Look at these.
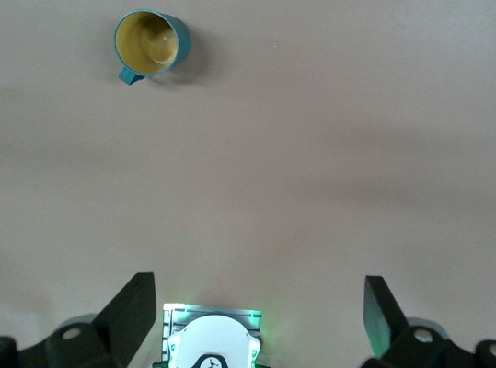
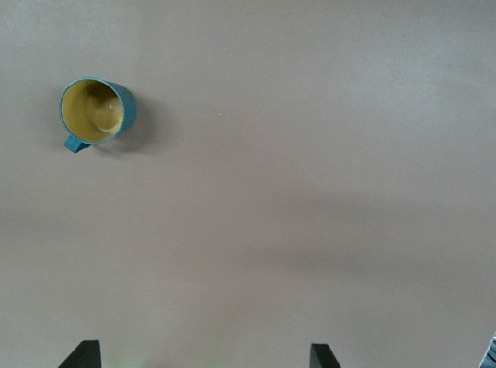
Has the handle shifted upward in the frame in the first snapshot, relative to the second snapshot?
yes
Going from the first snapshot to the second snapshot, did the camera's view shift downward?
no
